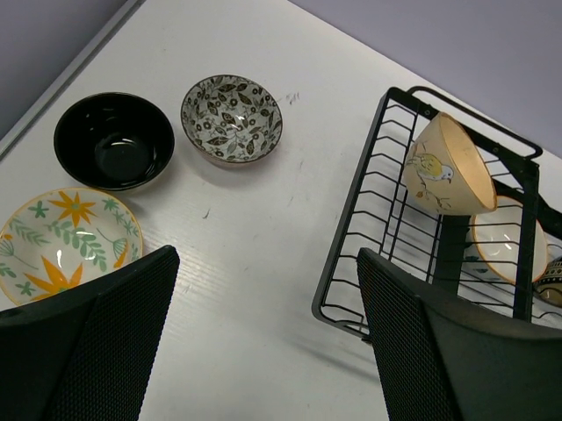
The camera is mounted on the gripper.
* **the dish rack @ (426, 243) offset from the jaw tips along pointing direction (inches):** 7.5
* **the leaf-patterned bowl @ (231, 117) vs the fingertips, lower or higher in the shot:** higher
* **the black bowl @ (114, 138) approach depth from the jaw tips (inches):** 9.0
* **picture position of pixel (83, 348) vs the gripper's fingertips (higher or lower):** lower
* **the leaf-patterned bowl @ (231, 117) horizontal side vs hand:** left
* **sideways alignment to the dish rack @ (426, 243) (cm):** 20.7 right
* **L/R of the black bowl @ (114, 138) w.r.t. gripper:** left
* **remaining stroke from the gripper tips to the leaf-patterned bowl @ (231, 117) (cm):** 29.5
